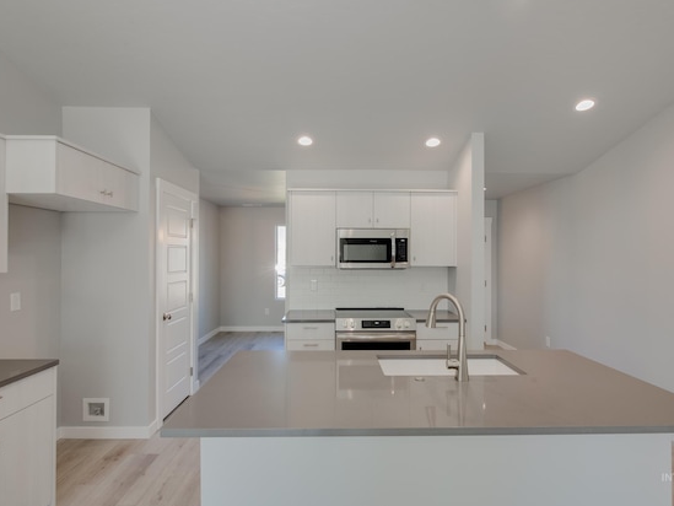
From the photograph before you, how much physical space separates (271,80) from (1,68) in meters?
1.70

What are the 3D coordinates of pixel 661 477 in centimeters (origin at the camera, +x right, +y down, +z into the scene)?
(116, 80, 131)

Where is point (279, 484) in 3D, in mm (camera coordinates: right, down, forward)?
(-201, 817, 1367)

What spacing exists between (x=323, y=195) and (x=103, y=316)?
2.23 m

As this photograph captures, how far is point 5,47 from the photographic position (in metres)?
2.59

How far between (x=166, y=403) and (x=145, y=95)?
8.50 feet

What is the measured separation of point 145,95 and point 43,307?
178cm

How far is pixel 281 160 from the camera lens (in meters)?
4.11

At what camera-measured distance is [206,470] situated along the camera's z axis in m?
1.37

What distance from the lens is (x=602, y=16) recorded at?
7.21ft

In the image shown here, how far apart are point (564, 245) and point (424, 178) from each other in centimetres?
187

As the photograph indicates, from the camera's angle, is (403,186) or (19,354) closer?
(19,354)

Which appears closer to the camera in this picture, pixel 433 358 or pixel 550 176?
pixel 433 358

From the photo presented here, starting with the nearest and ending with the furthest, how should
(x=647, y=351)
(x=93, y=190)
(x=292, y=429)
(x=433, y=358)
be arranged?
(x=292, y=429) → (x=433, y=358) → (x=93, y=190) → (x=647, y=351)

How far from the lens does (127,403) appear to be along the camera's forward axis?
3.21 m

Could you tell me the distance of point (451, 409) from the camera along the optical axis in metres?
1.35

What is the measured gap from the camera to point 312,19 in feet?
7.62

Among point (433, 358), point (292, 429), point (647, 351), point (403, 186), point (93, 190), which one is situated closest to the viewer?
point (292, 429)

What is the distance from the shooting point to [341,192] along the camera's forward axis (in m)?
4.06

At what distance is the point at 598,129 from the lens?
3.34 metres

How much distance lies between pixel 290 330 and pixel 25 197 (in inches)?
87.6

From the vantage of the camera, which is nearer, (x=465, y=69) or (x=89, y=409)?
(x=465, y=69)

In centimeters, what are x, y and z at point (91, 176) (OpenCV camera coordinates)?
(-161, -50, 264)
